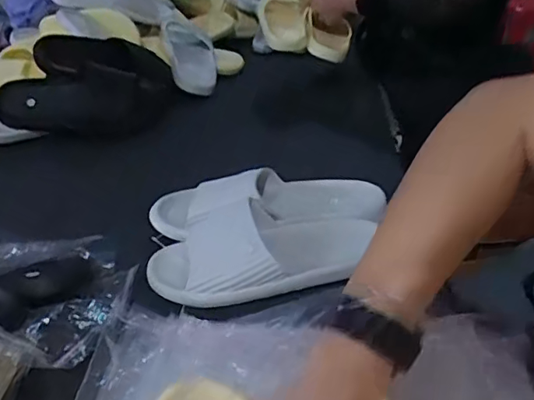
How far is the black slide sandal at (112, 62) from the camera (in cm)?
101.8
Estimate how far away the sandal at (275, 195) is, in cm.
65.2
